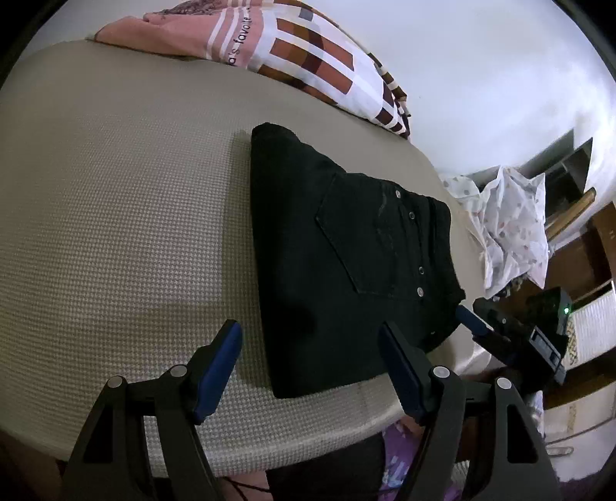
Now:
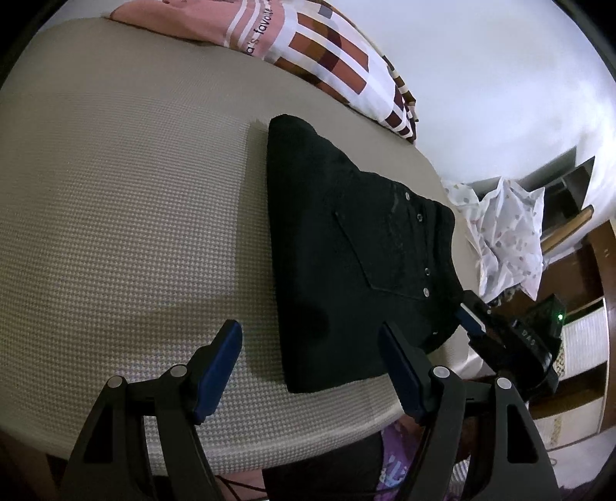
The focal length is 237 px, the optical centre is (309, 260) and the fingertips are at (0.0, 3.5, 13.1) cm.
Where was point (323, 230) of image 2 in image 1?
[304, 235]
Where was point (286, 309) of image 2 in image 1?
[269, 315]
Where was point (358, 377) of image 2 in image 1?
[356, 378]
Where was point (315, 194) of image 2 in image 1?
[295, 200]
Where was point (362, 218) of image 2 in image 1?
[347, 220]
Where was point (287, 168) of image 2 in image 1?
[270, 178]
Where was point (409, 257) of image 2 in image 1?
[402, 257]
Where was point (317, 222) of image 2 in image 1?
[298, 228]
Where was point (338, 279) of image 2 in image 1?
[322, 284]
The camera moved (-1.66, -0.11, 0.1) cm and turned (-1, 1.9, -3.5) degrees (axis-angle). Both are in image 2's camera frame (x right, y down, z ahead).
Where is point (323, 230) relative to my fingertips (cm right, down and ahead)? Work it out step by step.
In image 1: (304, 235)
Lens distortion: small
With the camera's turn undone = (304, 235) rotated by (1, -1.9, 3.5) degrees = (298, 230)
Parallax in x = 298 − 323 = -25 px
Pixels from centre = 298 − 309 = -11 px
Depth = (focal length × move right − pixels from centre × move ahead) / parallax = (237 × (-1.66) − (-11) × 0.1) / (-25) = (-393.42 − (-1.1)) / (-25) = -392.32 / (-25) = 15.7 cm
Right of the camera = (x − centre x) × depth / focal length = (323 − 309) × 15.7 / 237 = 0.9 cm
Down from the camera = (y − centre y) × depth / focal length = (230 − 260) × 15.7 / 237 = -2.0 cm
From the fingertips = (right, down, depth) − fingertips = (0.9, -2.0, 15.7) − (0.0, 3.5, 13.1) = (0.9, -5.5, 2.6) cm
Would the fingertips close on that exact spot? no
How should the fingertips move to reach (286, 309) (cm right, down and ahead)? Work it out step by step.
In image 1: (269, 315)
Lens distortion: small
With the camera's turn undone = (269, 315) rotated by (1, -1.9, 3.5) degrees = (258, 308)
Parallax in x = 258 − 286 = -28 px
Pixels from centre = 258 − 309 = -51 px
Depth = (focal length × move right − pixels from centre × move ahead) / parallax = (237 × (-1.66) − (-51) × 0.1) / (-28) = (-393.42 − (-5.1)) / (-28) = -388.32 / (-28) = 13.9 cm
Right of the camera = (x − centre x) × depth / focal length = (286 − 309) × 13.9 / 237 = -1.3 cm
Down from the camera = (y − centre y) × depth / focal length = (309 − 260) × 13.9 / 237 = 2.9 cm
From the fingertips = (right, down, depth) − fingertips = (-1.3, 2.9, 13.9) − (0.0, 3.5, 13.1) = (-1.3, -0.6, 0.8) cm
Would the fingertips close on that exact spot? maybe
